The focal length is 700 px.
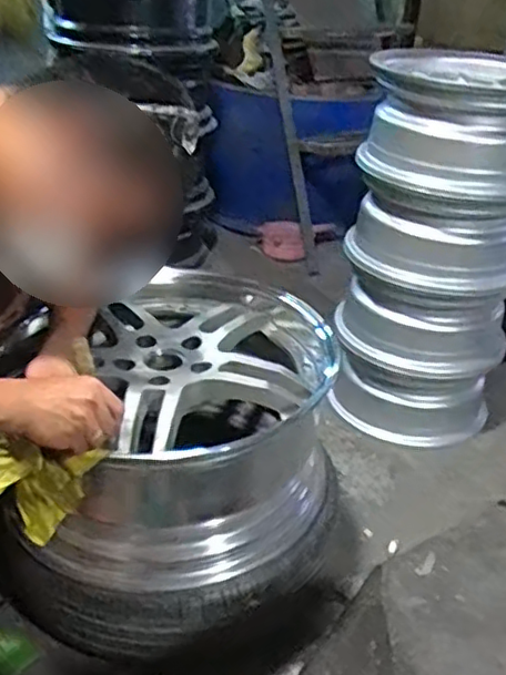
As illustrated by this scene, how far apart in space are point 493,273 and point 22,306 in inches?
33.60

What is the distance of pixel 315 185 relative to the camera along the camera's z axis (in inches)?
84.42

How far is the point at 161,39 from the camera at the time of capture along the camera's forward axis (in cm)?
201.8

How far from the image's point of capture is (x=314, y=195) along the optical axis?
7.128ft

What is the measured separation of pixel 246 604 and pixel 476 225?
31.65 inches

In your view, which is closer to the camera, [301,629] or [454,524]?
[301,629]

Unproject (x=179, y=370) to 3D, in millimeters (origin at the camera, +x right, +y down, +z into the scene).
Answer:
(-104, 47, 994)

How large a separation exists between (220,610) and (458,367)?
29.17 inches

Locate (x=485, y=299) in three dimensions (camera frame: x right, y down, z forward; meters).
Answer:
(0.454, -0.074, 1.369)

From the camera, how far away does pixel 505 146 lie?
4.051 feet

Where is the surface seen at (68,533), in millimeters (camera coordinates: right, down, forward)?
(-238, 254, 914)

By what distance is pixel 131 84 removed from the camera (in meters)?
0.793

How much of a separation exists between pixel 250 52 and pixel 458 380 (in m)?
1.331

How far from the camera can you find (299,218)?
2.168 meters

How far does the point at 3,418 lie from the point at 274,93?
5.819 ft

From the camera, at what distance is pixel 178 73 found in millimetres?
1836

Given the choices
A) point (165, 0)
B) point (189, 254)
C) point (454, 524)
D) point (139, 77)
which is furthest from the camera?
point (189, 254)

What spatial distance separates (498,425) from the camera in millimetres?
1471

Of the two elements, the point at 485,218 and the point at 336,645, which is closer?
the point at 336,645

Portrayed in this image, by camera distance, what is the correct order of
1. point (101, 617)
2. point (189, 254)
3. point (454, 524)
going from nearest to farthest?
point (101, 617)
point (454, 524)
point (189, 254)

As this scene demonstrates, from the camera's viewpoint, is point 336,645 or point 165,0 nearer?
point 336,645

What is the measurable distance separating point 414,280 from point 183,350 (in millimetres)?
565

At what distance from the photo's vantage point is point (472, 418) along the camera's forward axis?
4.770 feet
